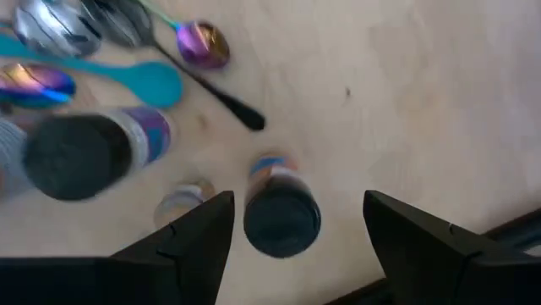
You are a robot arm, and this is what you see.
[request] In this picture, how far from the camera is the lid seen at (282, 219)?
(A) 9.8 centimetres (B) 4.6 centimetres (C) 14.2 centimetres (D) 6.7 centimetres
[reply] (C)
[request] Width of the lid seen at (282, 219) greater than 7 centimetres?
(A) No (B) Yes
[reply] (A)
